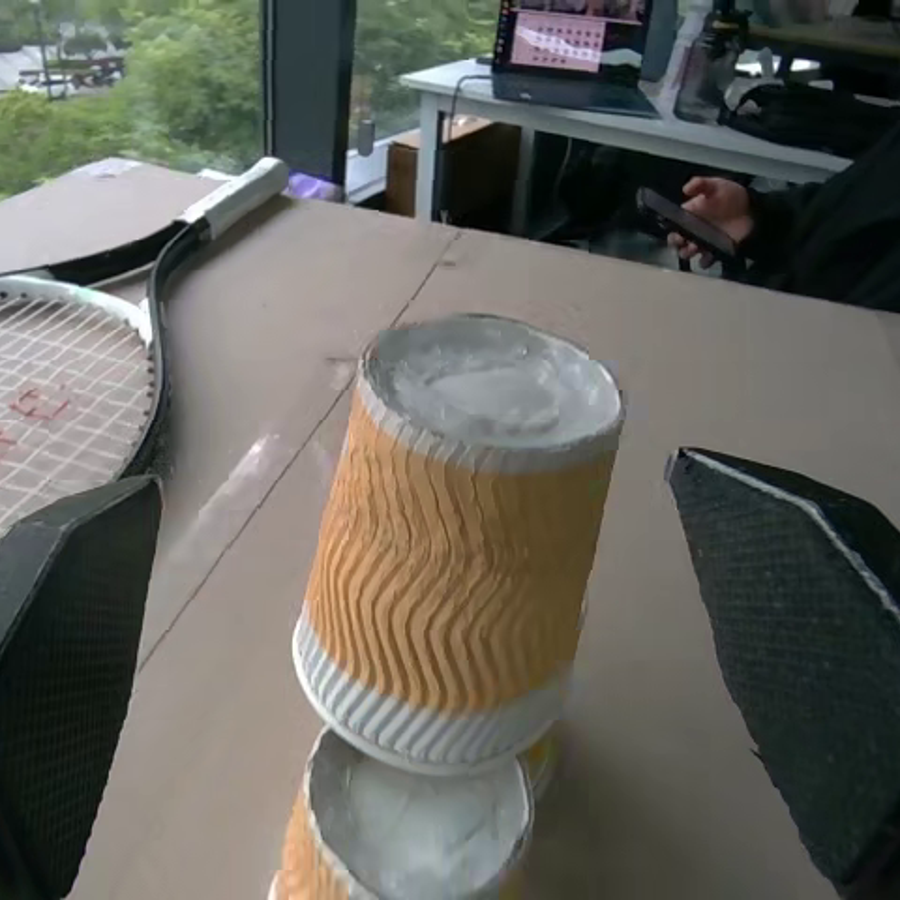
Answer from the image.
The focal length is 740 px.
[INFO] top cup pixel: <464, 533>
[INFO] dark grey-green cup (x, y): can't see any dark grey-green cup
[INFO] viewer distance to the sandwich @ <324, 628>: not in frame
